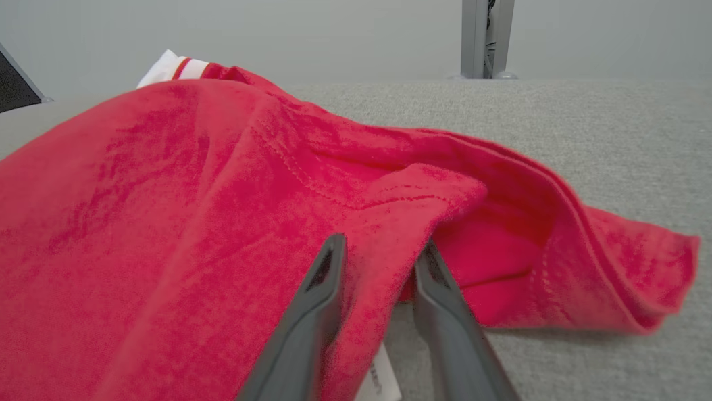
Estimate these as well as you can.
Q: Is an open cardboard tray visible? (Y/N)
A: N.
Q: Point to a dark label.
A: I can't tell, because I don't see any dark label.
